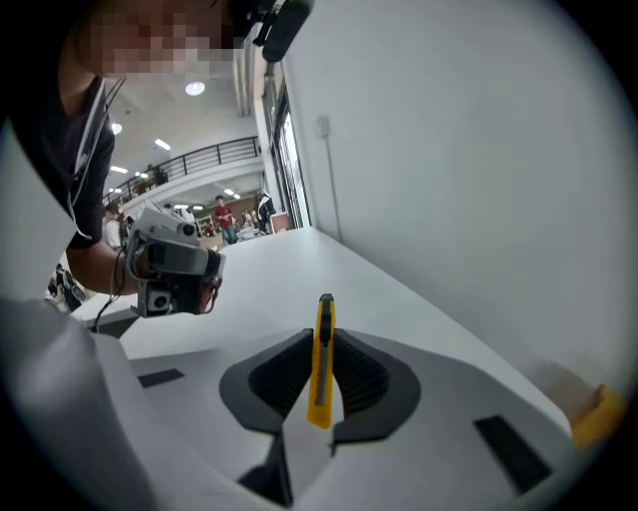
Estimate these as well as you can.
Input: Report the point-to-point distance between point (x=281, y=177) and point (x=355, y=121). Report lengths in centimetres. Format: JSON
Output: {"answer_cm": 322}
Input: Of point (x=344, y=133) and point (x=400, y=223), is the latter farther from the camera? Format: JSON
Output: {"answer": false}
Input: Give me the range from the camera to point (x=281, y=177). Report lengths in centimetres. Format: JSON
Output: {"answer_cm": 319}
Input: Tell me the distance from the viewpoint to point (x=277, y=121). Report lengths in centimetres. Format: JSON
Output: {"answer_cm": 220}
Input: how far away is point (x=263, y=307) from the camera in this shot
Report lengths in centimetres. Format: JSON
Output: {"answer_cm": 33}
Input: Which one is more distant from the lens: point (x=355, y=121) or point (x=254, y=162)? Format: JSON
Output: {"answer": "point (x=254, y=162)"}
